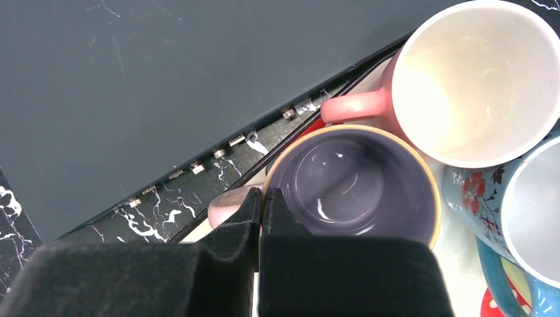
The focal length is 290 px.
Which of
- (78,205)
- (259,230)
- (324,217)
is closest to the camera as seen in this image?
(259,230)

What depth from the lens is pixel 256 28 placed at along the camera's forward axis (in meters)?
0.212

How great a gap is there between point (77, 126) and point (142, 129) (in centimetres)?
5.7

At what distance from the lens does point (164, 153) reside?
227 mm

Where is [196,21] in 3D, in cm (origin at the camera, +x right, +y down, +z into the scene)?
(-6.4, -10.6, 21.6)

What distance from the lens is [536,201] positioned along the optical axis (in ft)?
0.684

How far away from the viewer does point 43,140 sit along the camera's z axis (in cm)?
23.7

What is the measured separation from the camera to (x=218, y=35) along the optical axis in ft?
0.706

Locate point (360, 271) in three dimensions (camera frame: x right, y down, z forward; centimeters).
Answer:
(0.9, 1.2, 3.2)

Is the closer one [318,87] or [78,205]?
[318,87]

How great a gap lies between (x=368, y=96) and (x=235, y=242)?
0.390 feet

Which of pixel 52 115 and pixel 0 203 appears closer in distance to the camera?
pixel 52 115

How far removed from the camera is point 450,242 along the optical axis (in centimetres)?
24.7

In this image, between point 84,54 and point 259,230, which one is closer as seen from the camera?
point 259,230

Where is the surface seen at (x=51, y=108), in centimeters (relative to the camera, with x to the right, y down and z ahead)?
(-19.0, -4.4, 23.5)

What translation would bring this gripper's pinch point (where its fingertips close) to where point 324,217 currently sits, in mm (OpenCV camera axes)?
(38, 20, 44)

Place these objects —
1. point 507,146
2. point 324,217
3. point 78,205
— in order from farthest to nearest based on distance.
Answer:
point 78,205 > point 324,217 > point 507,146

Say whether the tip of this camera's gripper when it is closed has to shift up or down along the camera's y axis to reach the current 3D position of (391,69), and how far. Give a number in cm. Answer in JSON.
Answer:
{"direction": "up", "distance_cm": 6.7}

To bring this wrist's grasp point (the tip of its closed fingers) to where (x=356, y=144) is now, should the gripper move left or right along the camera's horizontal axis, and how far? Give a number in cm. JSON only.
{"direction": "right", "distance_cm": 5.6}

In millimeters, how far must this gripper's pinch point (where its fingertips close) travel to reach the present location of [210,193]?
135

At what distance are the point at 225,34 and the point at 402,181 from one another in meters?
0.163

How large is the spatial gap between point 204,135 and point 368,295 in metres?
0.207

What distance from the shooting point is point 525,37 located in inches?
5.49

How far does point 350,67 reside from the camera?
0.207 metres

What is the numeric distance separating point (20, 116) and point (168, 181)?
5.09 inches

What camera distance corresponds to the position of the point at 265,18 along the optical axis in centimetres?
21.1

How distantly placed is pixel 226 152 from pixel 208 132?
1.85 inches
